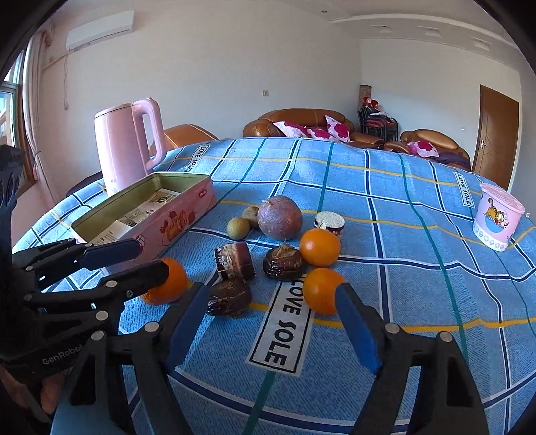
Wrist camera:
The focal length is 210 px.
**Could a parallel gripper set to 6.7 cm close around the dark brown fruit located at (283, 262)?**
yep

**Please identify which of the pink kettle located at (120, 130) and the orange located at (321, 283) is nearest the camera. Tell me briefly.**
the orange

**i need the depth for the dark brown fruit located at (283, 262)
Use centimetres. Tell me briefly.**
Estimated at 17.3 cm.

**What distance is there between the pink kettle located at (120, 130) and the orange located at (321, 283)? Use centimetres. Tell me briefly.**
Estimated: 48.0 cm.

